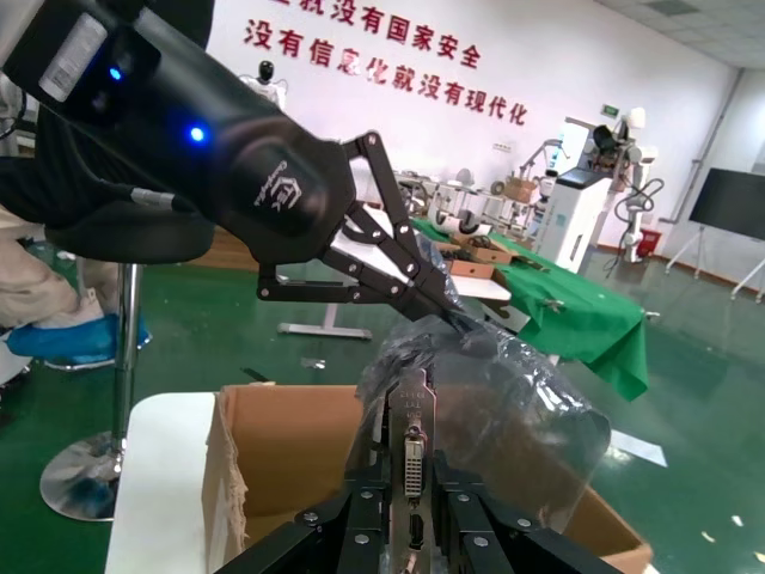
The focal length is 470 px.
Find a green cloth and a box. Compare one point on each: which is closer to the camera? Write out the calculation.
Green cloth: pixel (595, 329), depth ≈ 177.4 cm
Box: pixel (519, 190), depth ≈ 609.2 cm
Compare the depths: 177.4 < 609.2
Answer: green cloth
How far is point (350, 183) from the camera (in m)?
0.264
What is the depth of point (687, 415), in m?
2.783
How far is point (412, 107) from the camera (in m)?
6.642
